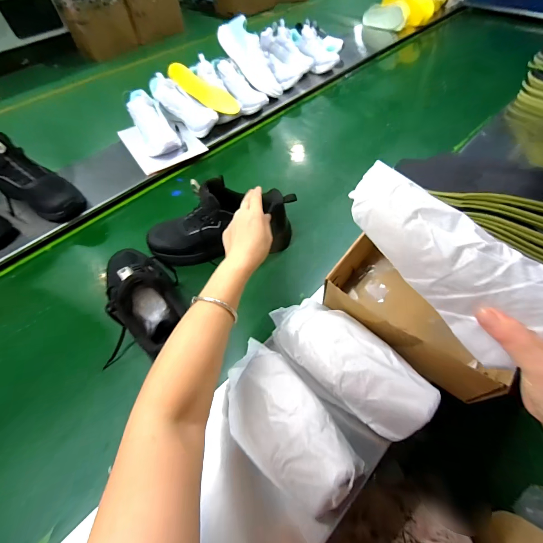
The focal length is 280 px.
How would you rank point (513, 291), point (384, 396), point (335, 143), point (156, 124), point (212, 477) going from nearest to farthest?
point (513, 291) < point (384, 396) < point (212, 477) < point (156, 124) < point (335, 143)

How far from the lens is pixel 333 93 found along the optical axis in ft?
3.439

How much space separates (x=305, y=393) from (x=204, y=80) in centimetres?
89.7

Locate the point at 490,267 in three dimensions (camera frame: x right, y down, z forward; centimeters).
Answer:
(18.2, -0.3, 23.4)

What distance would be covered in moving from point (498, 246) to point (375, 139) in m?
0.737

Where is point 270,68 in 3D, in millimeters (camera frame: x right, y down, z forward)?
(-4, -662, 919)

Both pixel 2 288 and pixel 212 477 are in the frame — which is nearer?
pixel 212 477

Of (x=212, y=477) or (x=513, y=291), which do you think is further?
(x=212, y=477)

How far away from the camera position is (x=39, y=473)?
434 millimetres

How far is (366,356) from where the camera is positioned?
37.2cm

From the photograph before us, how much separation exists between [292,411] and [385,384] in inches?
4.74

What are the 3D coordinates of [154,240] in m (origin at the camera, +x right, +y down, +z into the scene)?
(-0.244, -0.065, 0.587)

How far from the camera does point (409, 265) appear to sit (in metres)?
0.272

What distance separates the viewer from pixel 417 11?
1201 millimetres

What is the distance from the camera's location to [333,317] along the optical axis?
43.6 cm

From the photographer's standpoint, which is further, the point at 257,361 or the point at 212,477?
the point at 212,477

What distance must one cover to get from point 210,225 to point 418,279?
15.31 inches

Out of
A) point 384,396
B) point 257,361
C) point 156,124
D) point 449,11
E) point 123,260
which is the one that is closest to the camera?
point 384,396

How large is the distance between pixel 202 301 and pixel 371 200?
8.91 inches

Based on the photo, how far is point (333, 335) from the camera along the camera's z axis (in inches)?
15.75

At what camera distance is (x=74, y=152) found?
171.2cm

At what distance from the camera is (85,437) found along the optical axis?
465 millimetres

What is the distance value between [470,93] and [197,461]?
4.567 feet
